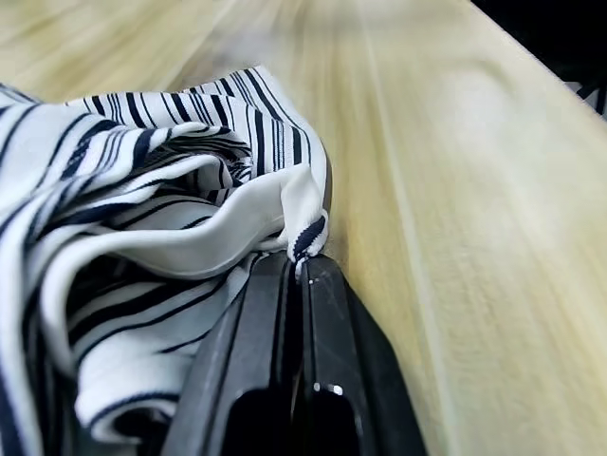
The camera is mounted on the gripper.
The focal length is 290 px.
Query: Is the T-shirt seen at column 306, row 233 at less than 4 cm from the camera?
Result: no
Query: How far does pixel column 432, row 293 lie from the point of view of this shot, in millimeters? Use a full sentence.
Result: Looking through the camera, pixel column 432, row 293 is about 98 mm away.
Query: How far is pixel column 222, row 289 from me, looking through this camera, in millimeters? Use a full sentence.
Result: The z-distance from the camera to pixel column 222, row 289 is 87 mm.
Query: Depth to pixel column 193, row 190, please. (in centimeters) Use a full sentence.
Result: In this image, the depth of pixel column 193, row 190 is roughly 10.2 cm.
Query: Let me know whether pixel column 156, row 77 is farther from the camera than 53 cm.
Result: no
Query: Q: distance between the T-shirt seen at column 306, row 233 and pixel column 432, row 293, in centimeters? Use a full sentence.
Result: distance from the T-shirt seen at column 306, row 233 to pixel column 432, row 293 is roughly 4.8 cm
